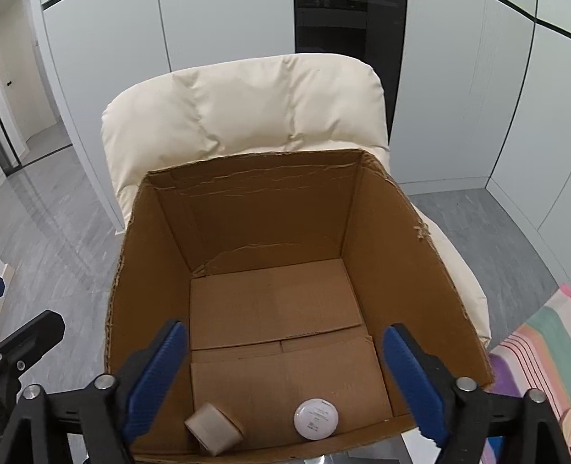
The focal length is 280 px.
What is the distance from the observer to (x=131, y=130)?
15.33 inches

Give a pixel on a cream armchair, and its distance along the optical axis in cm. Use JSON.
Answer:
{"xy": [245, 101], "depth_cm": 44.8}

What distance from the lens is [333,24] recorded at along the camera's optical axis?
675 millimetres

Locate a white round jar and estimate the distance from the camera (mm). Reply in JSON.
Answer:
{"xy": [316, 418], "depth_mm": 292}

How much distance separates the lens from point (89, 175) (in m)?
0.848

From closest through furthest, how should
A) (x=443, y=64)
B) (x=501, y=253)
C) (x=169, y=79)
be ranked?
(x=169, y=79) → (x=443, y=64) → (x=501, y=253)

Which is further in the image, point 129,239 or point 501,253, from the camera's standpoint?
point 501,253

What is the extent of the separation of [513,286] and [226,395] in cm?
117.5

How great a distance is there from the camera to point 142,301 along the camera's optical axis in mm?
245

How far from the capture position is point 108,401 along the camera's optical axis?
0.190ft

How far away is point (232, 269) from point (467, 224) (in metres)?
1.158

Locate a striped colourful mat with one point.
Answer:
(557, 371)

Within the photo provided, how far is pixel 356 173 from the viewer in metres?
0.355

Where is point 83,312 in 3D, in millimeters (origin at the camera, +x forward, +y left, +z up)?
(862, 789, -301)

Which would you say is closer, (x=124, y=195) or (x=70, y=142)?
(x=124, y=195)

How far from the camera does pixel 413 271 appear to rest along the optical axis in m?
0.258

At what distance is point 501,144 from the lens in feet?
3.653

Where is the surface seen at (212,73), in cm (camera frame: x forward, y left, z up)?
(42.6, 12.6, 27.7)

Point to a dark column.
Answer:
[351, 5]

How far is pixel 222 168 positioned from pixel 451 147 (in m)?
1.176

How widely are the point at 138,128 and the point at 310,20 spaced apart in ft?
2.006

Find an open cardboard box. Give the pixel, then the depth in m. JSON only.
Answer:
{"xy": [154, 233], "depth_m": 0.305}

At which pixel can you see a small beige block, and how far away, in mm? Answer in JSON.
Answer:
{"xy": [213, 428], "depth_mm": 253}
